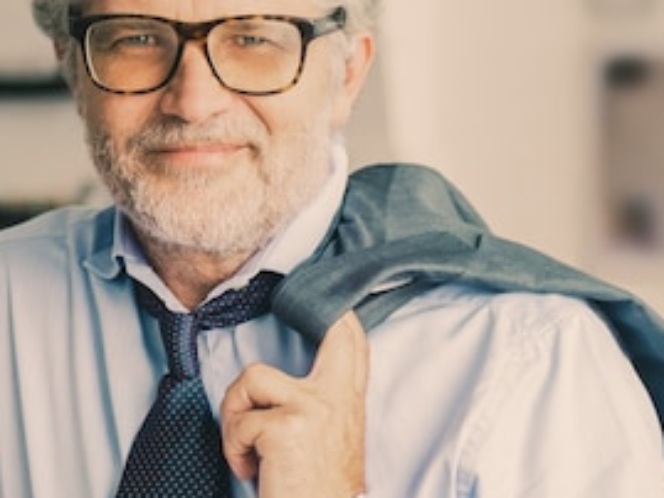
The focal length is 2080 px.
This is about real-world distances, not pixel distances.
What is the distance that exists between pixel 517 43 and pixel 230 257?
222 inches

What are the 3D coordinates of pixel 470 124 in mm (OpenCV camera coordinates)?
(487, -439, 7327)

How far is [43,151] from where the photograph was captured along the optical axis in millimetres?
7204

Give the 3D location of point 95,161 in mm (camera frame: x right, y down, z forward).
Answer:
(-202, -75, 1788)

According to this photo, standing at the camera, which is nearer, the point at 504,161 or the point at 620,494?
the point at 620,494

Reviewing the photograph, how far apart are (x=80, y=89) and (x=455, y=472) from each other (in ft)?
1.56

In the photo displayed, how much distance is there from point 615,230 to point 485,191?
19.2 inches

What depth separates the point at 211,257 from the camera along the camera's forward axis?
69.5 inches

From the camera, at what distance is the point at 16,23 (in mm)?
7210

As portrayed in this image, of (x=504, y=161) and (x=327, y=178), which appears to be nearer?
(x=327, y=178)

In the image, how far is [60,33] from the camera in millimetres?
1810

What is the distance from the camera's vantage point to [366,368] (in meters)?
1.64

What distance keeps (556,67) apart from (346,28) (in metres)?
5.56

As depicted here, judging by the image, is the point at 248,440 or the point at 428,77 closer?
the point at 248,440

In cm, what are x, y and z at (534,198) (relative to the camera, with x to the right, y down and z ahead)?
(71, -18, 729)

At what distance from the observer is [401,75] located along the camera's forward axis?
689 centimetres

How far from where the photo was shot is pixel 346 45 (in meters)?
1.81

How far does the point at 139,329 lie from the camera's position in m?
1.80

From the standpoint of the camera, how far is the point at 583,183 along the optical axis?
7248 millimetres

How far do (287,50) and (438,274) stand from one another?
228 mm

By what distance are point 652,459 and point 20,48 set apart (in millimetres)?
5810
